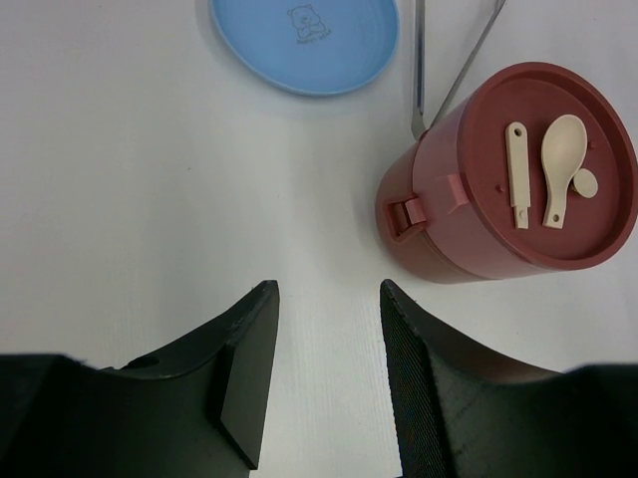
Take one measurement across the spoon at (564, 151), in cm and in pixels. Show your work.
Physical size ≈ 6.5 cm
Edges: (564, 116), (564, 214)
Size in the image = 214 - 116 = 98 px
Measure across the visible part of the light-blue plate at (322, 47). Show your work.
Physical size ≈ 17.6 cm
Edges: (230, 47), (395, 47)
Size in the image = 395 - 230 = 165 px
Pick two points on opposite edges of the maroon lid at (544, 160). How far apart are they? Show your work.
Physical size ≈ 14.1 cm
Edges: (494, 76), (604, 260)
Size in the image = sqrt((604 - 494)^2 + (260 - 76)^2) = 214 px
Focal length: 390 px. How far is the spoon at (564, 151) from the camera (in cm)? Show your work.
Depth = focal length * physical size / size in the image = 390 * 6.5 / 98 = 25.9 cm
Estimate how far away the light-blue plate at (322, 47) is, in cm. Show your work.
Depth = focal length * physical size / size in the image = 390 * 17.6 / 165 = 41.6 cm
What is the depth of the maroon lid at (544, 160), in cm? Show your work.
Depth = focal length * physical size / size in the image = 390 * 14.1 / 214 = 25.7 cm
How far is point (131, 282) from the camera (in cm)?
33.0
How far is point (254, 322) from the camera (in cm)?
10.4
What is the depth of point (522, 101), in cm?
26.8
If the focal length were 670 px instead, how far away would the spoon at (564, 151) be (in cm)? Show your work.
Depth = focal length * physical size / size in the image = 670 * 6.5 / 98 = 44.4 cm
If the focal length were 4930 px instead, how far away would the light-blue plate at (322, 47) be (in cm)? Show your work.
Depth = focal length * physical size / size in the image = 4930 * 17.6 / 165 = 525.9 cm
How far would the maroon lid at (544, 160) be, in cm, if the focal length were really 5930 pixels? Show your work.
Depth = focal length * physical size / size in the image = 5930 * 14.1 / 214 = 390.7 cm
